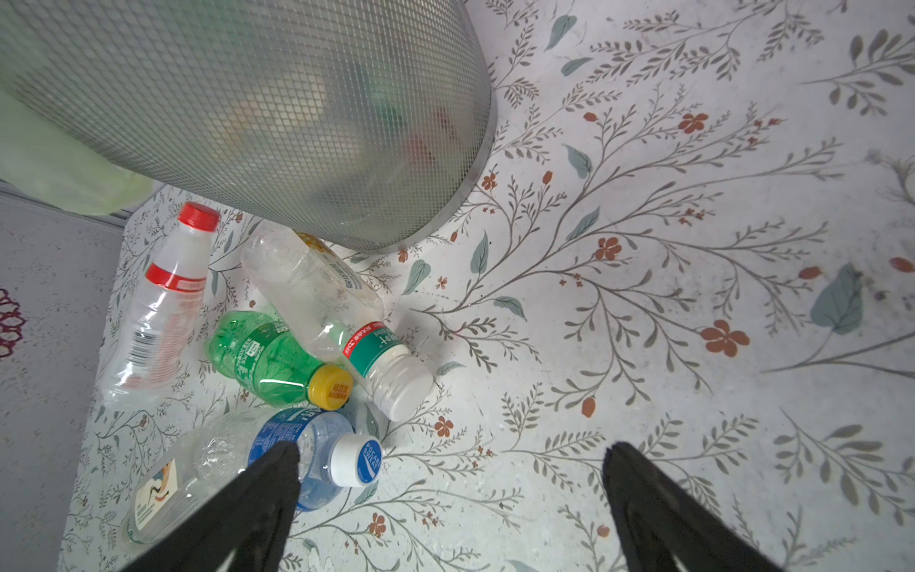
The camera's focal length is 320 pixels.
**Question:** Which side of the yellow cap at (x=331, y=382) is the white label at (x=160, y=487) not on, right or left?
**Answer:** Right.

**Question:** Is the gripper's horizontal pixel coordinate smaller or larger than the white cap at (x=357, y=449)'s, when x is measured from the left edge of the camera image?
**Answer:** Larger.

**Question:** Coming at the white cap at (x=357, y=449) from the side opposite the gripper: is that from the right or left in the image?
**Answer:** Left.

**Question:** Starting at the yellow cap at (x=331, y=382) in the picture, which direction, left or right, leads horizontally to the white label at (x=160, y=487)?
**Answer:** Left.

